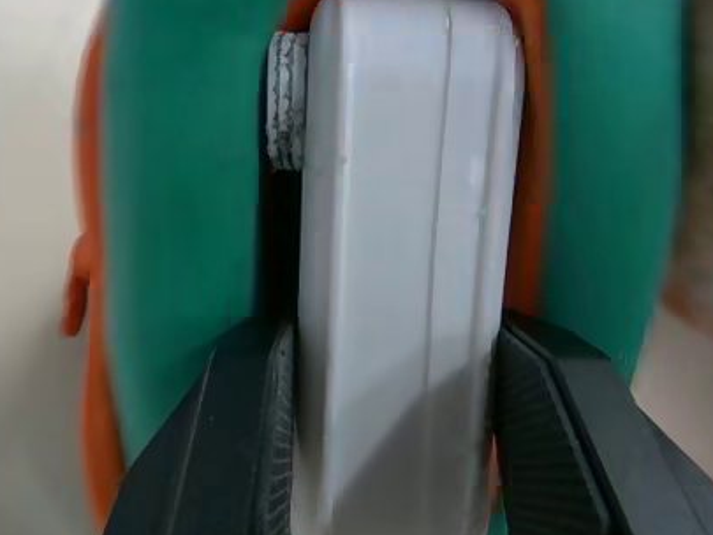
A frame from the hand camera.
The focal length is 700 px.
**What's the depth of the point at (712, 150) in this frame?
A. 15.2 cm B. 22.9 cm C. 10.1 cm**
C. 10.1 cm

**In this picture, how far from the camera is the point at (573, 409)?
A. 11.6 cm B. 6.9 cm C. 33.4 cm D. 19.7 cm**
B. 6.9 cm

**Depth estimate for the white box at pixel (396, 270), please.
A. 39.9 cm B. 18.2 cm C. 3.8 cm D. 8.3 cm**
D. 8.3 cm

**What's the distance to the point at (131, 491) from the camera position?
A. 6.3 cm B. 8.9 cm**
A. 6.3 cm

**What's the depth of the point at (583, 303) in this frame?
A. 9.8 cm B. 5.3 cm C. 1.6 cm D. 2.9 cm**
A. 9.8 cm

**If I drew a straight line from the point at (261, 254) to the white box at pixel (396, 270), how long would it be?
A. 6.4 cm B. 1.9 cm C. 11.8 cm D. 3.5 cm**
B. 1.9 cm

